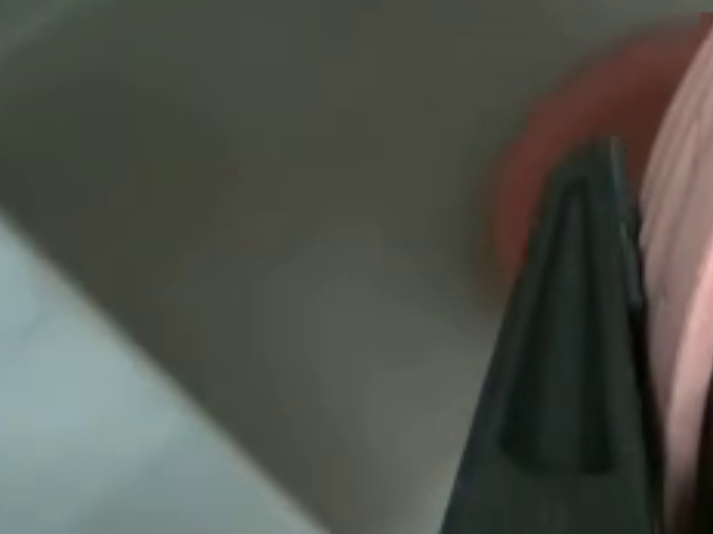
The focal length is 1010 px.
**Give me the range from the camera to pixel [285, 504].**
The camera is separated from pixel [285, 504] by 36.6 centimetres.

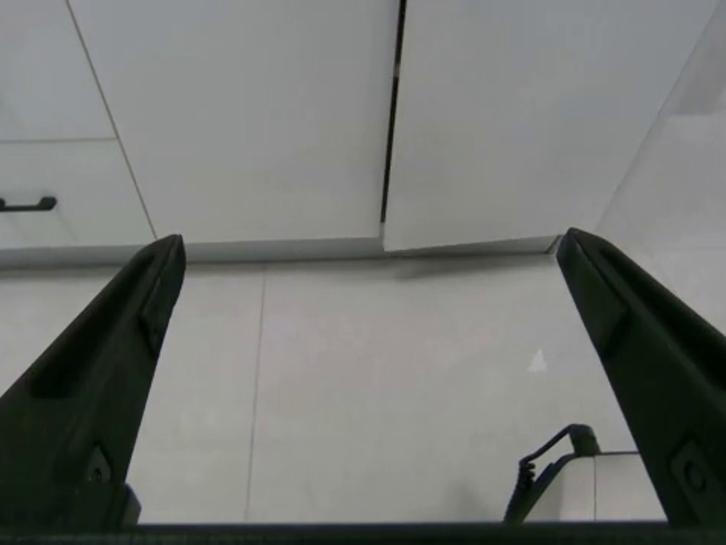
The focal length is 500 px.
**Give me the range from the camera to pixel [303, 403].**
The camera is separated from pixel [303, 403] by 76.5 centimetres.

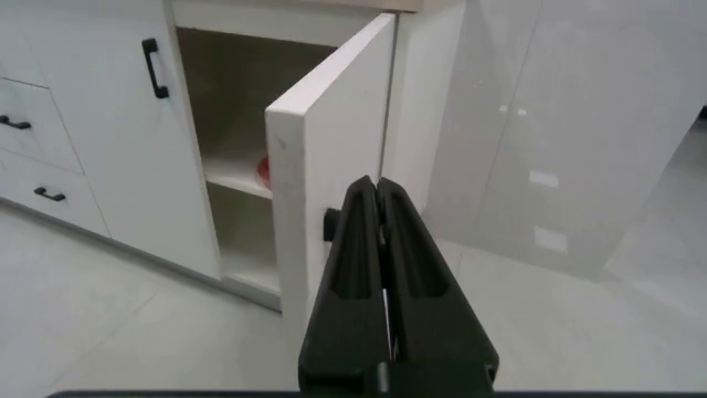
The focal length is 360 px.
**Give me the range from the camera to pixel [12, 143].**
The camera is separated from pixel [12, 143] by 108.3 centimetres.

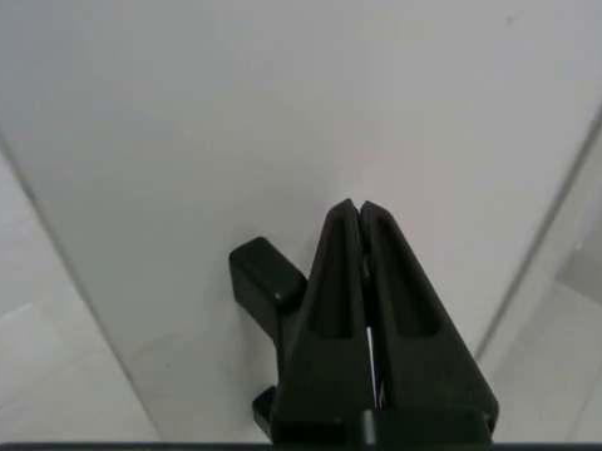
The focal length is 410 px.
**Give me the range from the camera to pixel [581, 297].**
The camera is separated from pixel [581, 297] by 90.1 centimetres.

